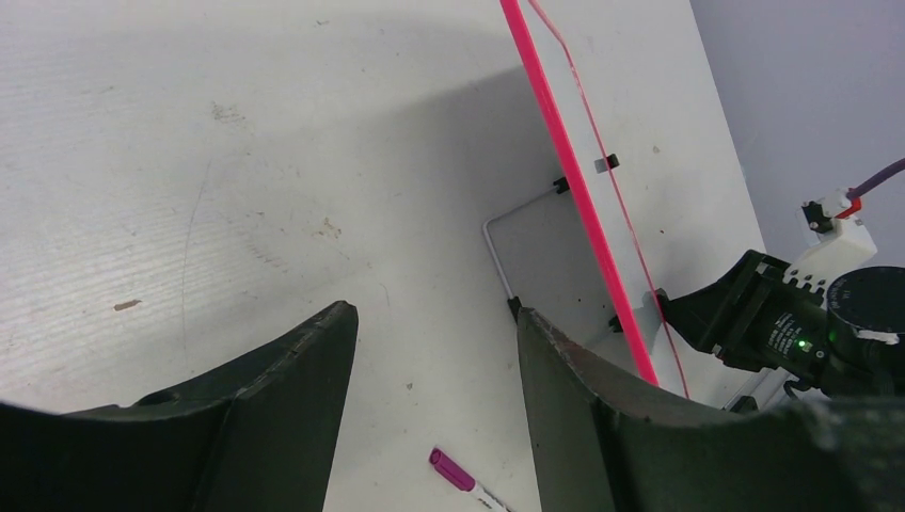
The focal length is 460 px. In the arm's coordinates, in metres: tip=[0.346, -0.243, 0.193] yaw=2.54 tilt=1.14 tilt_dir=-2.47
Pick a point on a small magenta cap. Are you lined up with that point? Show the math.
Small magenta cap: pixel (444, 464)
Going straight down, the gripper lands at: (293, 326)
Gap right in the image ≈ 0.117 m
Gap up in the image ≈ -0.099 m
Image right, in the arm's axes = (cos(yaw), sin(yaw)) = (cos(2.54), sin(2.54)) = (-0.824, 0.566)
Image up, in the arm's axes = (-sin(yaw), cos(yaw)) = (-0.566, -0.824)
Move = gap right * image right + gap up * image up = 0.117 * (-0.824, 0.566) + (-0.099) * (-0.566, -0.824) = (-0.040, 0.148) m
Goal = tip + move = (0.346, -0.243) + (-0.040, 0.148) = (0.306, -0.095) m
Length of the move = sqrt((-0.040)^2 + 0.148^2) = 0.153 m
Lined up (within 0.02 m)? 0.153 >= 0.02, so no
